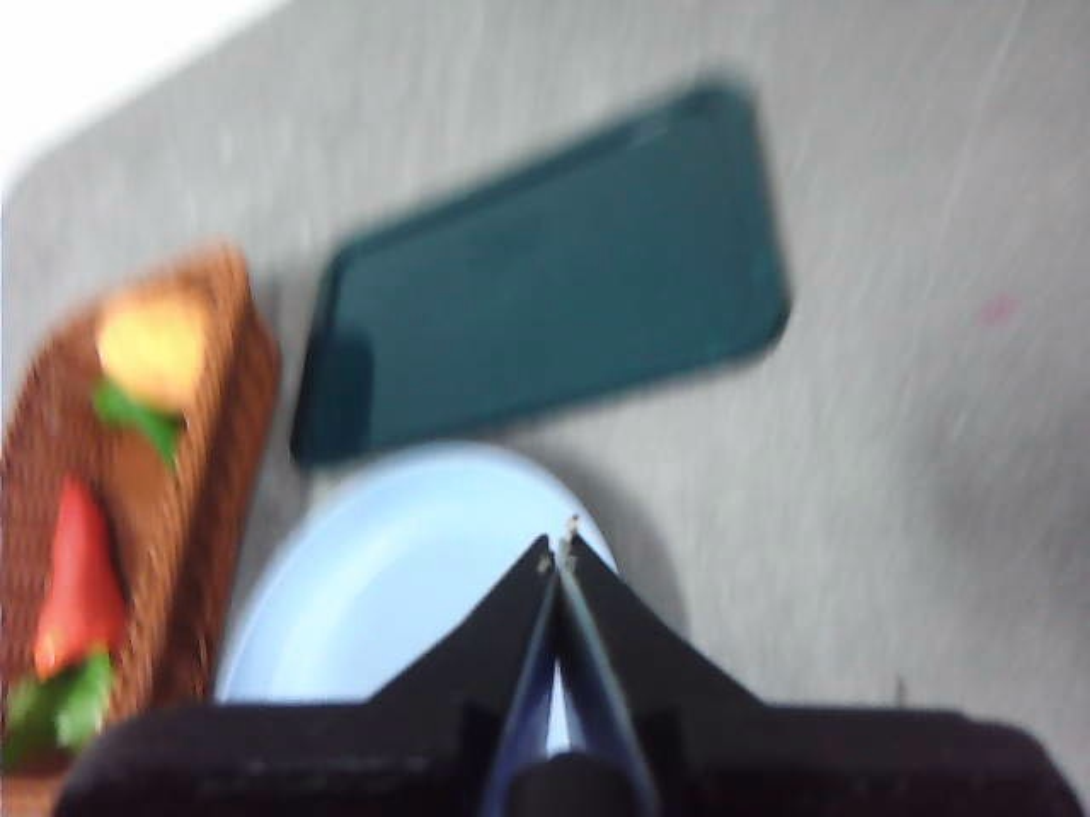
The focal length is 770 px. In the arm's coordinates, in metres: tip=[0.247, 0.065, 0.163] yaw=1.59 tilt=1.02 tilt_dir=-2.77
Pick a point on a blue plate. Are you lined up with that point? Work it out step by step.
Blue plate: at (394, 581)
Going straight down, the gripper lands at: (801, 735)
Offset right in the picture ≈ -0.169 m
Offset up in the picture ≈ 0.075 m
Picture right, in the arm's axes = (cos(yaw), sin(yaw)) = (cos(1.59), sin(1.59)) = (-0.019, 1.000)
Picture up, in the arm's axes = (-sin(yaw), cos(yaw)) = (-1.000, -0.019)
Move = offset right * picture right + offset up * picture up = -0.169 * (-0.019, 1.000) + 0.075 * (-1.000, -0.019) = (-0.072, -0.170) m
Target = tip + move = (0.247, 0.065) + (-0.072, -0.170) = (0.175, -0.105) m
Length of the move = sqrt((-0.072)^2 + (-0.170)^2) = 0.185 m
Lined up (within 0.02 m)? 0.185 >= 0.02, so no
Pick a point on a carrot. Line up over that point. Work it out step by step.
Carrot: at (84, 571)
Going straight down, the gripper lands at: (801, 735)
Offset right in the picture ≈ -0.372 m
Offset up in the picture ≈ 0.107 m
Picture right, in the arm's axes = (cos(yaw), sin(yaw)) = (cos(1.59), sin(1.59)) = (-0.019, 1.000)
Picture up, in the arm's axes = (-sin(yaw), cos(yaw)) = (-1.000, -0.019)
Move = offset right * picture right + offset up * picture up = -0.372 * (-0.019, 1.000) + 0.107 * (-1.000, -0.019) = (-0.100, -0.374) m
Target = tip + move = (0.247, 0.065) + (-0.100, -0.374) = (0.147, -0.309) m
Length of the move = sqrt((-0.100)^2 + (-0.374)^2) = 0.387 m
Lined up before the move (within 0.02 m)? 0.387 >= 0.02, so no
